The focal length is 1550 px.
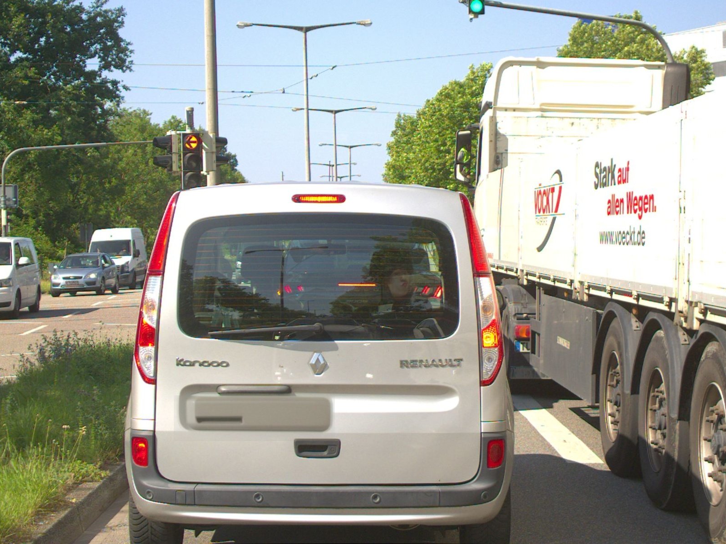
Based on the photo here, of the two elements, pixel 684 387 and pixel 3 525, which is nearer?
pixel 3 525

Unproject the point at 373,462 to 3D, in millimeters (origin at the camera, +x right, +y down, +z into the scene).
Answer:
(44, 809, 6661)

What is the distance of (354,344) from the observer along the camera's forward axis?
261 inches

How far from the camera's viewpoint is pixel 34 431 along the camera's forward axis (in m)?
9.77

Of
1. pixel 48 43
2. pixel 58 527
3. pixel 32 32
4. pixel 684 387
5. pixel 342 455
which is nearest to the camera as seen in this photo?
pixel 342 455

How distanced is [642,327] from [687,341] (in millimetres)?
1330

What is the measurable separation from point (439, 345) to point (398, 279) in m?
1.75

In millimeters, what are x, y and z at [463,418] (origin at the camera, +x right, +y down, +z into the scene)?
(428, 619, 6633)

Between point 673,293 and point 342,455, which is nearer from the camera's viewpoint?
point 342,455

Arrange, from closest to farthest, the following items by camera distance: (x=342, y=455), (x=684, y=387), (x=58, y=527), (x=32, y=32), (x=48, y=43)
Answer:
(x=342, y=455)
(x=58, y=527)
(x=684, y=387)
(x=32, y=32)
(x=48, y=43)

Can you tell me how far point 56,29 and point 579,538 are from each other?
7288 centimetres

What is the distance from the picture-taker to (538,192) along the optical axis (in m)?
14.4

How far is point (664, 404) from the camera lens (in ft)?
29.4

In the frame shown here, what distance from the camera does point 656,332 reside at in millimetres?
9420

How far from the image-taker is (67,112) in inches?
3075

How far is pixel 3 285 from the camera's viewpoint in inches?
1376

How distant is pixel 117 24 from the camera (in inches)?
2988

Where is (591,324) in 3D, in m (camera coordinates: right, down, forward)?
(1.67, 0.38, 11.40)

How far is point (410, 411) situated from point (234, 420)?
2.61 feet

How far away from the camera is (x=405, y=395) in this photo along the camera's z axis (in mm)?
6694

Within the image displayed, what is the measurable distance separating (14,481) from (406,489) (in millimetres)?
2499

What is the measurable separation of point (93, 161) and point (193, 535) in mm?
66533

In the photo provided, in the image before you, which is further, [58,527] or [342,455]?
[58,527]
